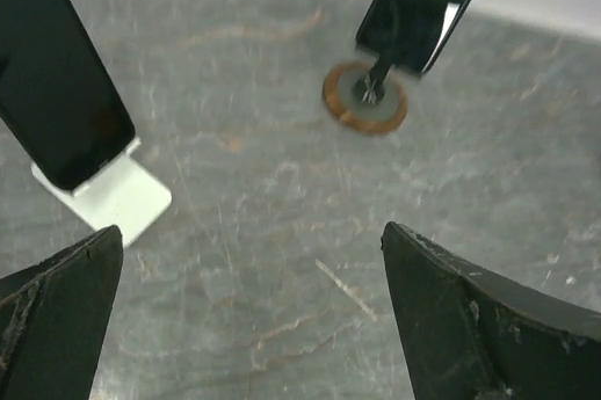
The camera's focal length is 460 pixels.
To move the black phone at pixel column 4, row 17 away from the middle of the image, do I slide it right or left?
left

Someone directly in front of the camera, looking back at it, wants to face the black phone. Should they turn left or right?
right

